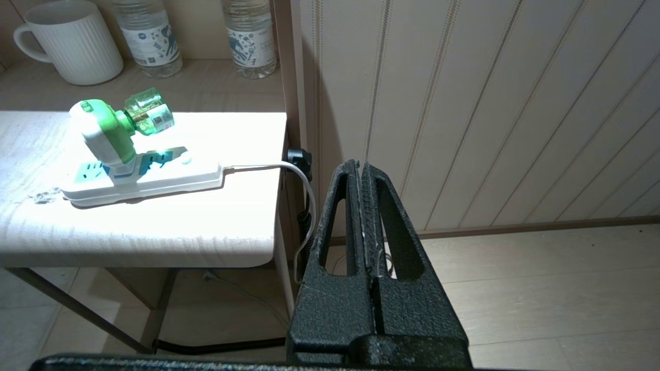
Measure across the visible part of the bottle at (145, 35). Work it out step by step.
True size ≈ 7.0 cm
Edges: (127, 42), (171, 27)
Apparent size = √((171 - 127)² + (42 - 27)²) = 46 px
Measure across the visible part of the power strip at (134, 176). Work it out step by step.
True size ≈ 17.0 cm
Edges: (61, 187), (219, 164)
Apparent size = √((219 - 61)² + (187 - 164)²) = 160 px
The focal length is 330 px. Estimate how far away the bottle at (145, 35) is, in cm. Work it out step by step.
Distance from the camera = focal length · true size / apparent size = 330 · 7.0 / 46 = 50.2 cm
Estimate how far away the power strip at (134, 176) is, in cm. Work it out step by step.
Distance from the camera = focal length · true size / apparent size = 330 · 17.0 / 160 = 35.1 cm
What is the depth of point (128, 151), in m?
0.352
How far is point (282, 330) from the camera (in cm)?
104.2
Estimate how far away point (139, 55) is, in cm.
53.2
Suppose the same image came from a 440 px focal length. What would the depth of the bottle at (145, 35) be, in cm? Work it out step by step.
Distance from the camera = focal length · true size / apparent size = 440 · 7.0 / 46 = 67.0 cm
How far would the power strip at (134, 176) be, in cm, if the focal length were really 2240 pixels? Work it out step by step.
Distance from the camera = focal length · true size / apparent size = 2240 · 17.0 / 160 = 238.0 cm
